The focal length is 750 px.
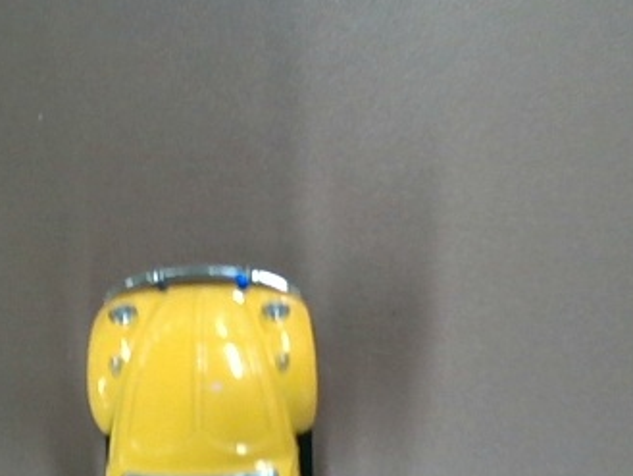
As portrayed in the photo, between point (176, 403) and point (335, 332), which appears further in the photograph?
point (335, 332)

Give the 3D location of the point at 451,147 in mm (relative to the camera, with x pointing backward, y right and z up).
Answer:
(-166, 29, 19)

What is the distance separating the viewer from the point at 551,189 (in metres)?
0.168

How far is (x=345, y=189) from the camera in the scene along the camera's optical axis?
0.165m

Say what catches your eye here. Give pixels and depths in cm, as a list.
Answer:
- car [202, 467]: 13.2 cm

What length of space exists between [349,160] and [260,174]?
1.9 cm

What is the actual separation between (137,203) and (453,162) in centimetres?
6.9

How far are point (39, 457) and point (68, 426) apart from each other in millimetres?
10

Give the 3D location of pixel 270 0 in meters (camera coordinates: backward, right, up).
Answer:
(-0.162, -0.010, 0.050)

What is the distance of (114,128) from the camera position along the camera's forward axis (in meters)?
0.161

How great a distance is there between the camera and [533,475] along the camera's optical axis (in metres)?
0.171

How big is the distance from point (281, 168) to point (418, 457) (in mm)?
72

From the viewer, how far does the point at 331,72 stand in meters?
0.164

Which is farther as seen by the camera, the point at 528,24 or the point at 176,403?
the point at 528,24

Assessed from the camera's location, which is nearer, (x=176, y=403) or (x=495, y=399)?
(x=176, y=403)

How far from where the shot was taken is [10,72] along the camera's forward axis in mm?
159

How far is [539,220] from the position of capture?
168 mm

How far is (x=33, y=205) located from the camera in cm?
16.1
